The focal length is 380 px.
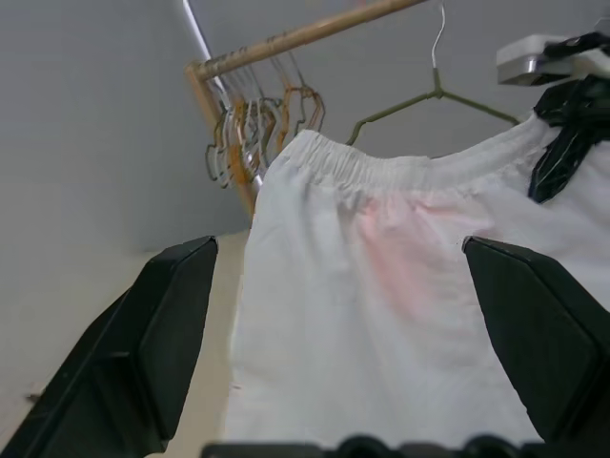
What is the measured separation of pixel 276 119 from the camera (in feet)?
2.55

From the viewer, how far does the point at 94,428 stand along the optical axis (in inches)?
2.34

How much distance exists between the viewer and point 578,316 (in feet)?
0.22

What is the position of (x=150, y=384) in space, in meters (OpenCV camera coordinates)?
(-0.027, 0.027, 0.065)

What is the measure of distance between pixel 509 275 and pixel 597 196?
26.2 centimetres

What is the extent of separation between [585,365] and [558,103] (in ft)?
0.99

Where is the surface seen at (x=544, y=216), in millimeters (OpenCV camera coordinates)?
(183, -10, 283)

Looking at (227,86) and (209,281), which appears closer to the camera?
(209,281)

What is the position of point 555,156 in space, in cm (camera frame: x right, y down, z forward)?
(19.6, -5.7, 29.0)

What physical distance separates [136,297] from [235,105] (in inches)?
27.41

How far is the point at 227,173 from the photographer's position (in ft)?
2.17

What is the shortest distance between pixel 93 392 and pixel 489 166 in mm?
318

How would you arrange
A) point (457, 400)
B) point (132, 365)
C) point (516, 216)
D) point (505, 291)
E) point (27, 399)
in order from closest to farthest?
point (132, 365) < point (505, 291) < point (457, 400) < point (516, 216) < point (27, 399)

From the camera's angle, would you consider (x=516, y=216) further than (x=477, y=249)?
Yes

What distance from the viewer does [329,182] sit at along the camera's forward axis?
11.40 inches

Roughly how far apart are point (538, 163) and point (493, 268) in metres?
0.26

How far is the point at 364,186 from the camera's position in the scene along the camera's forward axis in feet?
0.96

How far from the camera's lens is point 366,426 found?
0.20m

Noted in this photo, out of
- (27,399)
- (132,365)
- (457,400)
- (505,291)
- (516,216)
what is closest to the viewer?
(132,365)

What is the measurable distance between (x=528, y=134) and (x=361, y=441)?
1.074ft

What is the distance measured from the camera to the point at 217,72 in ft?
2.29

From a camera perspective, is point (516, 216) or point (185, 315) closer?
point (185, 315)

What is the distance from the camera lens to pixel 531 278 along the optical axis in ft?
0.26
